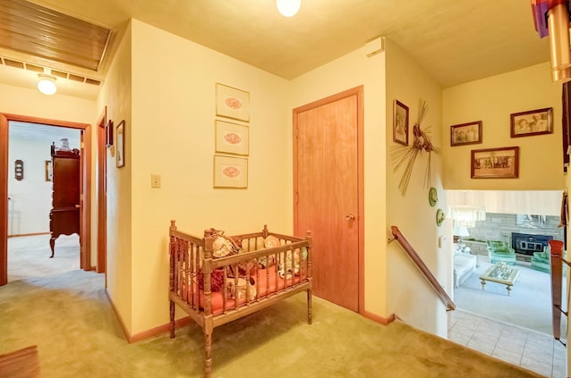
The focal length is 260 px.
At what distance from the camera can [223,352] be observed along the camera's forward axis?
5.96ft

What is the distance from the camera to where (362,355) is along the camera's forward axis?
1811 mm

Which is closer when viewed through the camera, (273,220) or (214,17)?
(214,17)

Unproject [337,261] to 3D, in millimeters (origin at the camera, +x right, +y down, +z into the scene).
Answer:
(530, 732, 2597)

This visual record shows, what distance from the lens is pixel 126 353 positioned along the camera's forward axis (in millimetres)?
1797

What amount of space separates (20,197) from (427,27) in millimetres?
8797

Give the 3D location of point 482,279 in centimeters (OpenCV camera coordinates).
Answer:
(401, 183, 522)

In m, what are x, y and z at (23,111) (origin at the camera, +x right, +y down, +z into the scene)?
(-3.31, -0.99, 3.26)

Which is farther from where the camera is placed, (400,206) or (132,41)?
(400,206)

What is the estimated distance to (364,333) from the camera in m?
2.08

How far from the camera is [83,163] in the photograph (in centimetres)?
370

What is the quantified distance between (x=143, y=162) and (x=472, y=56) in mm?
3268

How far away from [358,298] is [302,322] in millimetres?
582

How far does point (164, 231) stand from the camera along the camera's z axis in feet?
6.88

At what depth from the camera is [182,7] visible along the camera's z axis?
185 centimetres

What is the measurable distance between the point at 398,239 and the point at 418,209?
2.35 ft

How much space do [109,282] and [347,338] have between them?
7.98 feet

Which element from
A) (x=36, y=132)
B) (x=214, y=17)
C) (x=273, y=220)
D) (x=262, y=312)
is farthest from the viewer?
(x=36, y=132)

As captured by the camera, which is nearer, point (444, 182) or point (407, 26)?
point (407, 26)

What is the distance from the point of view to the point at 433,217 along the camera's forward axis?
321 centimetres

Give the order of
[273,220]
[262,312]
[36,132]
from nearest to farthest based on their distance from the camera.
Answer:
[262,312] → [273,220] → [36,132]

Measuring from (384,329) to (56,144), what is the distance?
8418 millimetres

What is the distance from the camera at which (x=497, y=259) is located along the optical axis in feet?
21.6
